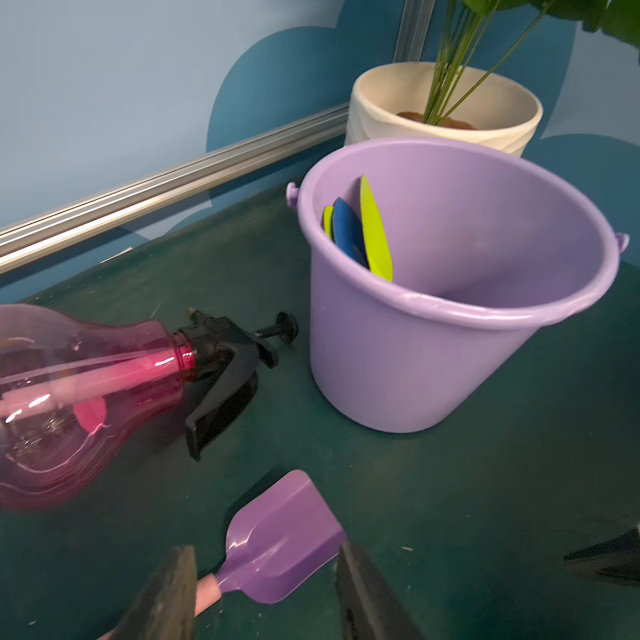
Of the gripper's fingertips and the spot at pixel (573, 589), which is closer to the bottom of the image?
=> The spot at pixel (573, 589).
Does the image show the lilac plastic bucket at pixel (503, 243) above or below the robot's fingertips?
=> Above.
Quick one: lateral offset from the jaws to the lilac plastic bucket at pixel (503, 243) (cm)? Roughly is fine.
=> 21 cm to the right.
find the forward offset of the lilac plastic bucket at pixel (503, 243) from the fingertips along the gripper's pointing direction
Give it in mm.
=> 255 mm.
